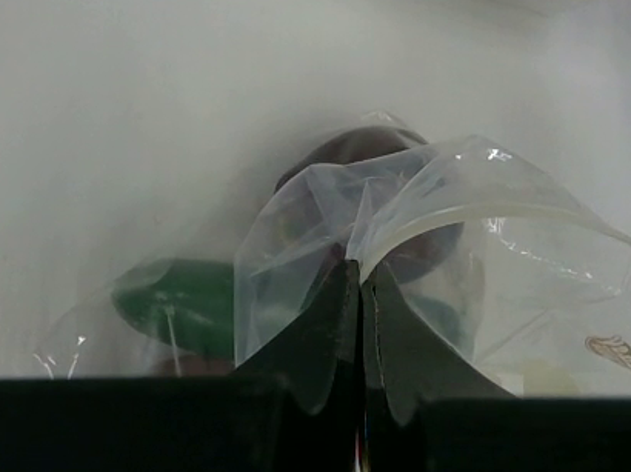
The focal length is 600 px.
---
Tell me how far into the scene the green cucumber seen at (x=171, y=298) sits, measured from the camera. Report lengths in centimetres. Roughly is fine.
Close to 27 cm.
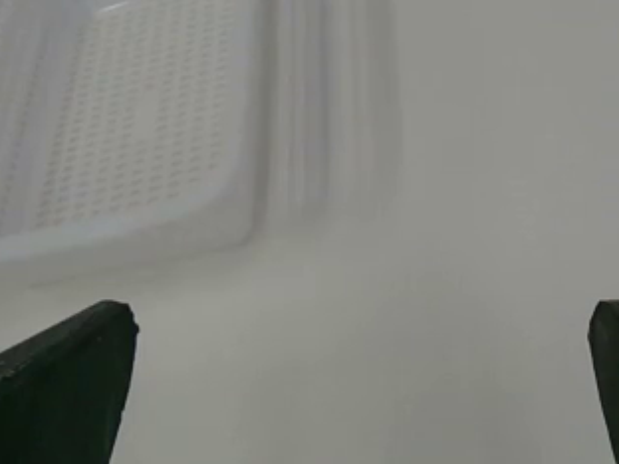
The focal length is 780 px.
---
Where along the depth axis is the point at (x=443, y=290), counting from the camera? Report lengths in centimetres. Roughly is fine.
The camera is 46 cm from the point at (x=443, y=290).
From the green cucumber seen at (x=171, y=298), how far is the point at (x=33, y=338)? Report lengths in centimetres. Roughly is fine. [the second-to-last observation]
Somewhere around 6 cm.
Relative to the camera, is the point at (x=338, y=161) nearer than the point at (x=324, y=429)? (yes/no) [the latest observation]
No
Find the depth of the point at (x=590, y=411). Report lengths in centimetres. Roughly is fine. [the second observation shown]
It's about 40 cm away.
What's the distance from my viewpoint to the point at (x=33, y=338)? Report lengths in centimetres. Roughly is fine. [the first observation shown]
26 cm.
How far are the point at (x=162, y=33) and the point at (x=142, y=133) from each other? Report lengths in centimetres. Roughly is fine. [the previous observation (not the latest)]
Roughly 5 cm.
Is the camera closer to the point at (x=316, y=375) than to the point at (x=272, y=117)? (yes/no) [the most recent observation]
Yes
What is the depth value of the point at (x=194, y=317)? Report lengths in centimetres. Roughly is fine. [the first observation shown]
Somewhere near 26 cm.
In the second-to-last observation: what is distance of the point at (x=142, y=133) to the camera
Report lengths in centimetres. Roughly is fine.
Approximately 29 cm.
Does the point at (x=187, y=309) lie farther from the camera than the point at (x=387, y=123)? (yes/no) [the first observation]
No
